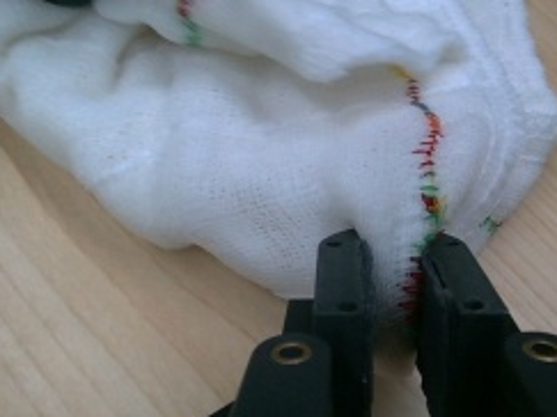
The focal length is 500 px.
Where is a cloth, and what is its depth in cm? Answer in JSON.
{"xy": [241, 156], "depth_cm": 9.6}
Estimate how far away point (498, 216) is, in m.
0.128
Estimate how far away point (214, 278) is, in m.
0.122
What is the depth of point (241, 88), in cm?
10.9
